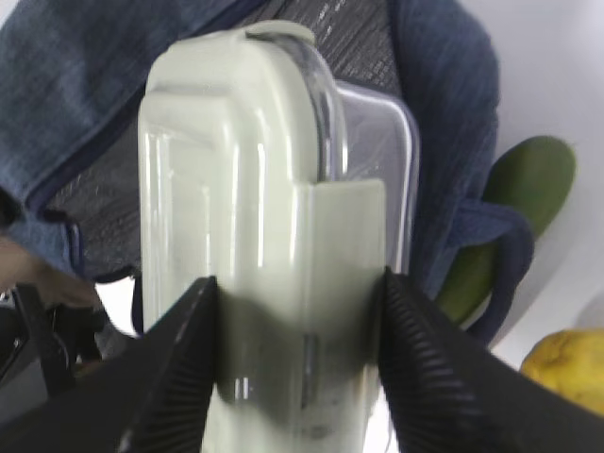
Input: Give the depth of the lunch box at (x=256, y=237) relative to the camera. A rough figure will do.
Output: Looks like 10cm.
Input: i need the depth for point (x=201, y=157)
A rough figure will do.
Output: Close to 11cm.
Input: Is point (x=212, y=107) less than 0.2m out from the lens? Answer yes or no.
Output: yes
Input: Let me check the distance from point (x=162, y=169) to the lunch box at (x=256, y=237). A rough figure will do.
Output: Close to 5cm.
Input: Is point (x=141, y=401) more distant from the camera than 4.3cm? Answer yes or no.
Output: yes
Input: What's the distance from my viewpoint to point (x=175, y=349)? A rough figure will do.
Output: Somewhere near 8cm.
